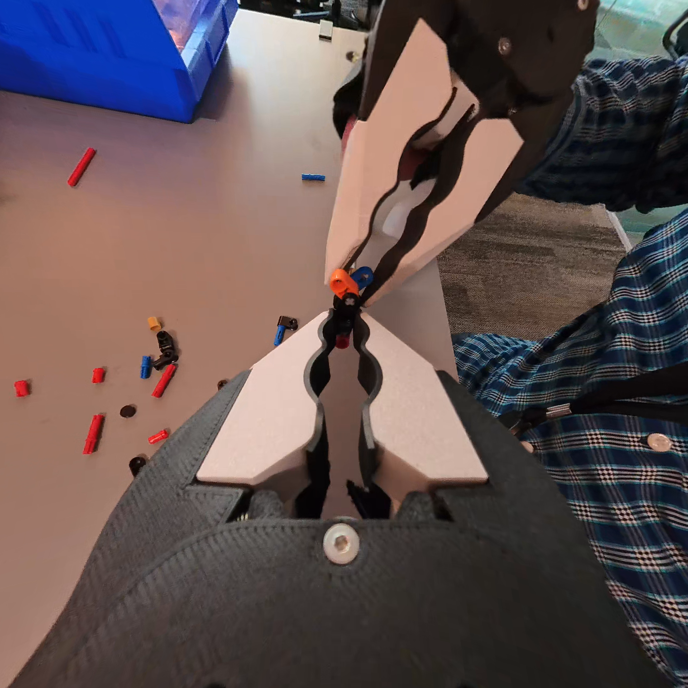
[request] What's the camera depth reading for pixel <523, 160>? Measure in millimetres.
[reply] 132
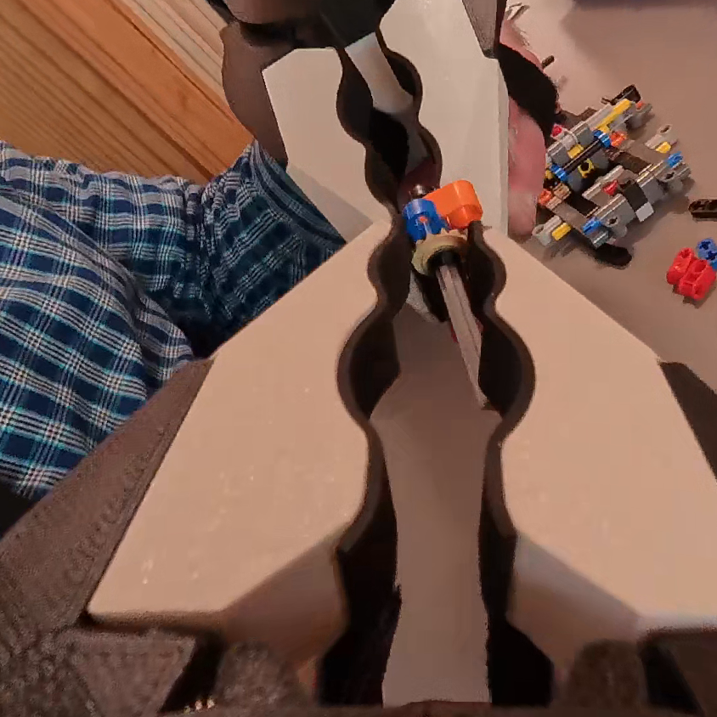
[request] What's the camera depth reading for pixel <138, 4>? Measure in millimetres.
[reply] 4929
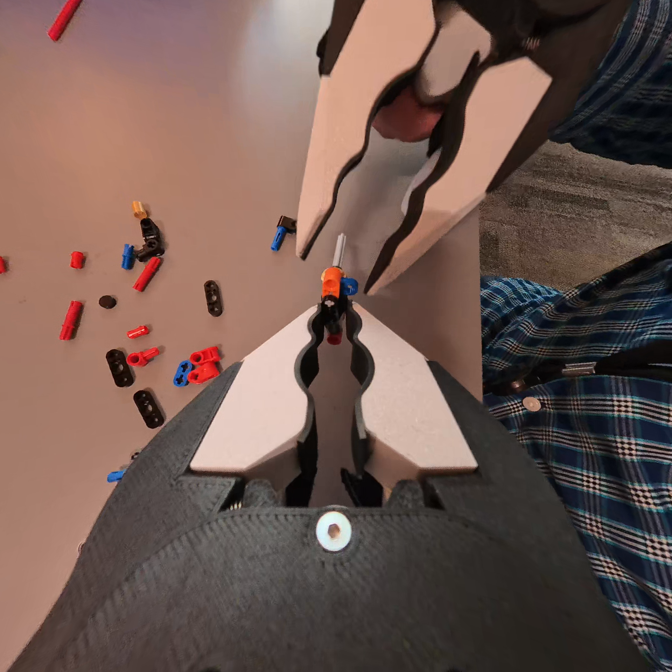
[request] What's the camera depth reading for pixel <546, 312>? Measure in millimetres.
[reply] 227
